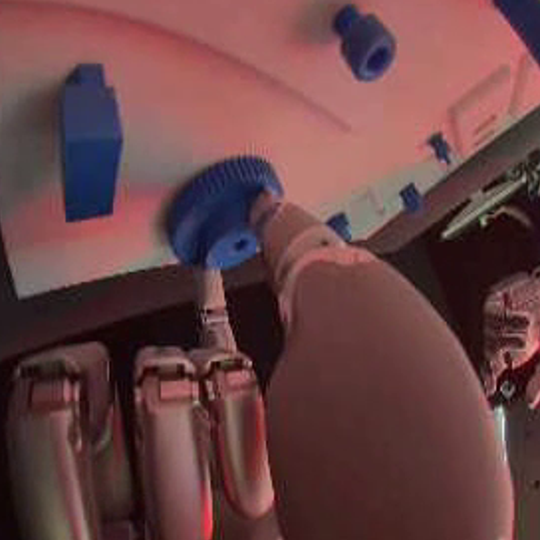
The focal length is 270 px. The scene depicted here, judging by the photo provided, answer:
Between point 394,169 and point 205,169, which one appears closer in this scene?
point 205,169

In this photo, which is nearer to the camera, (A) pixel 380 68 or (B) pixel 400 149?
(A) pixel 380 68

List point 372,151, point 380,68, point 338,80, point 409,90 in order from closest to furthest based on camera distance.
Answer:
point 380,68
point 338,80
point 409,90
point 372,151

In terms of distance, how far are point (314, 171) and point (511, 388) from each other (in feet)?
10.195

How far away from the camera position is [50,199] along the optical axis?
0.074 m

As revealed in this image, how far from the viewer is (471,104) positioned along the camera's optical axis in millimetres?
143

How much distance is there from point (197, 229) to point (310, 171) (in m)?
0.070

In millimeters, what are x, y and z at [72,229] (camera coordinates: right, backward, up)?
(-79, -91, 16)

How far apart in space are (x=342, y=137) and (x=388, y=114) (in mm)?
28

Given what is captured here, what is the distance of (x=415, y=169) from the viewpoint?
0.231 m

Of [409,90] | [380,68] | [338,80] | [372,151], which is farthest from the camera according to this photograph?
[372,151]

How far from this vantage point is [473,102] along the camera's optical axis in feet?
0.464

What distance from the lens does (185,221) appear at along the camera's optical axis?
0.393 feet

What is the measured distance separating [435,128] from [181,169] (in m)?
0.180

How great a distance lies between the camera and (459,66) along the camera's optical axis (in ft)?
0.349

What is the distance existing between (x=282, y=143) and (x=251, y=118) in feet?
0.087

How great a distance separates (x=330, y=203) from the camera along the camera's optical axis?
207 millimetres

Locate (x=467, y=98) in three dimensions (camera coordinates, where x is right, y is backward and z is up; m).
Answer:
(0.132, -0.142, 0.100)

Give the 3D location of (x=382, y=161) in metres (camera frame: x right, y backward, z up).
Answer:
(0.081, -0.184, 0.066)

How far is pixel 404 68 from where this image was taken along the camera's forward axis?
9.5 centimetres

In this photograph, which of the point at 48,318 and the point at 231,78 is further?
the point at 48,318

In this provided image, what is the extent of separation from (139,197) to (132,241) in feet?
0.091

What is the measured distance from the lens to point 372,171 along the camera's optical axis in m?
0.192
